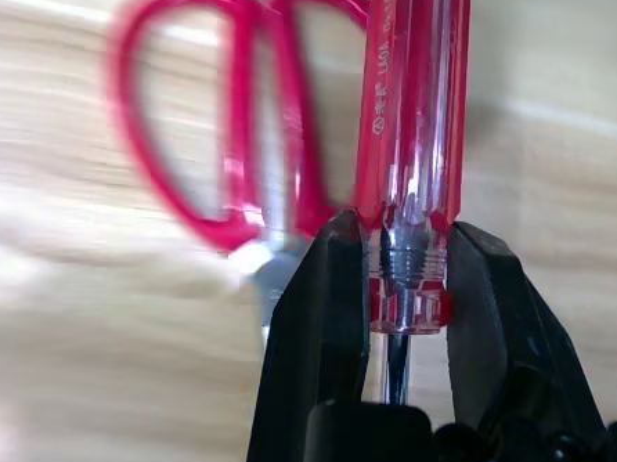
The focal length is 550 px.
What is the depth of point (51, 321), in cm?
15.2
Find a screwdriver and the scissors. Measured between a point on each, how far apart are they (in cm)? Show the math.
Screwdriver: at (407, 198), depth ~ 12.3 cm
Scissors: at (241, 233), depth ~ 16.6 cm
Offset across the image ~ 4.8 cm
Depth offset = 16.6 - 12.3 = 4.3 cm
Total distance = sqrt(offset across the image**2 + depth offset**2) = sqrt(4.8**2 + 4.3**2) = 6.4 cm
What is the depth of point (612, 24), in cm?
21.1
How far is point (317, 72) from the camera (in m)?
0.184
